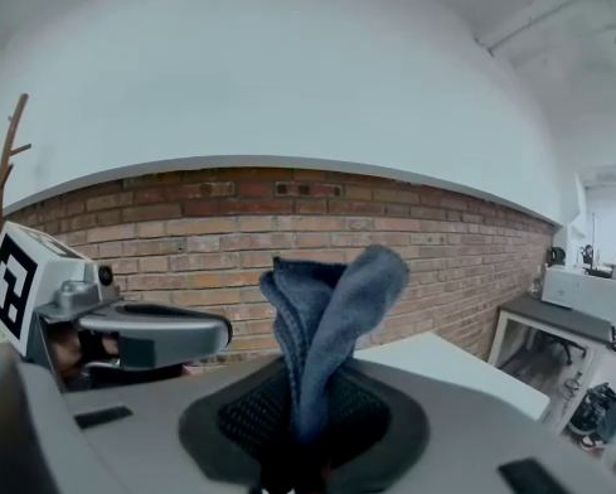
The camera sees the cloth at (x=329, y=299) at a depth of 102 millimeters.
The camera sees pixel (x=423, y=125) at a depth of 582 millimeters.
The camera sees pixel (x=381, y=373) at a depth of 70 millimeters.
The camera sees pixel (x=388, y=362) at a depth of 615 millimeters.
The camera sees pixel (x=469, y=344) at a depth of 906 millimeters.
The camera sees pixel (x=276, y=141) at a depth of 472 millimeters.
